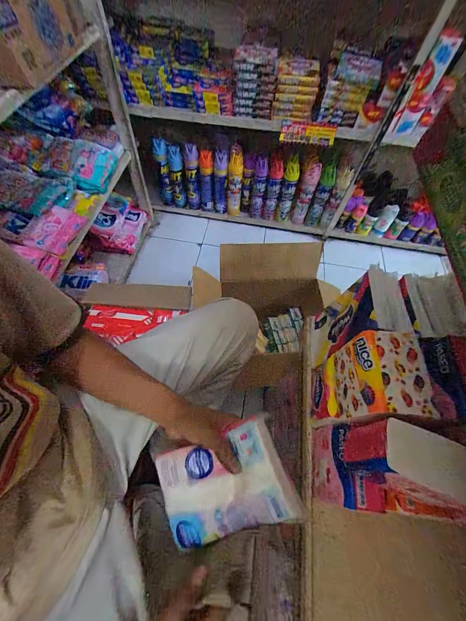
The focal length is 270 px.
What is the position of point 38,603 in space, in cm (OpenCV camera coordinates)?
(-22.3, 33.5, 30.4)

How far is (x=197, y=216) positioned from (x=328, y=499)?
1402 millimetres

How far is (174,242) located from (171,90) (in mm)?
612

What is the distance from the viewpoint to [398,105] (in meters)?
0.961

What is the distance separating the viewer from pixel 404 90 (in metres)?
0.912

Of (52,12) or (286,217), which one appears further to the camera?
(286,217)

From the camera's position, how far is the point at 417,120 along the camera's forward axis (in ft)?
3.374

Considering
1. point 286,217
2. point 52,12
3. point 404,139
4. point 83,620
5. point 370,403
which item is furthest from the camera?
point 286,217

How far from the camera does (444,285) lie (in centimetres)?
39.0

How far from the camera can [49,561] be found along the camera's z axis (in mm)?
310

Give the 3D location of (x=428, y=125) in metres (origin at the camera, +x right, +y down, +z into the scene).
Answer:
(0.783, -0.740, 1.063)

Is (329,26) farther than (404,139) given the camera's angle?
No

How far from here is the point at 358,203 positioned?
134.1 cm

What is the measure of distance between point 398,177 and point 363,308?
131.9cm

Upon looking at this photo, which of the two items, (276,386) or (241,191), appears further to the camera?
(241,191)

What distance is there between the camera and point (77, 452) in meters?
0.364

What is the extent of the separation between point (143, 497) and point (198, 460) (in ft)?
1.402

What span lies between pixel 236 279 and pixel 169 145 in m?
0.776

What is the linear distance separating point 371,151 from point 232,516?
1.333 m

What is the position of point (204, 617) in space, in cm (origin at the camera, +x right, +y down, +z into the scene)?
(-2.8, 30.3, 26.2)

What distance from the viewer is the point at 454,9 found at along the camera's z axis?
74.8 centimetres

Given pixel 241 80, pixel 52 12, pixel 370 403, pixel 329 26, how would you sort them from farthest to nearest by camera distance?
pixel 241 80
pixel 329 26
pixel 52 12
pixel 370 403

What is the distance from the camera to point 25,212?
758 millimetres
